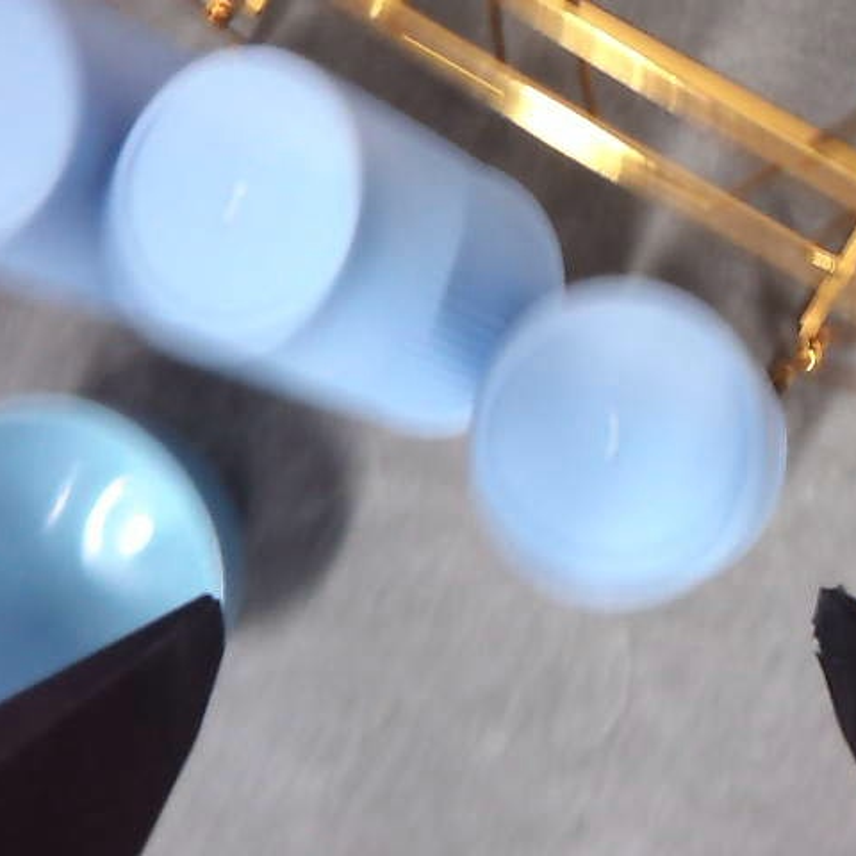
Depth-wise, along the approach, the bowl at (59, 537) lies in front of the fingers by 169 mm.
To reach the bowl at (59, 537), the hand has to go left.
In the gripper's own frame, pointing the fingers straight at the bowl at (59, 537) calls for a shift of 176 mm left and 80 mm down.
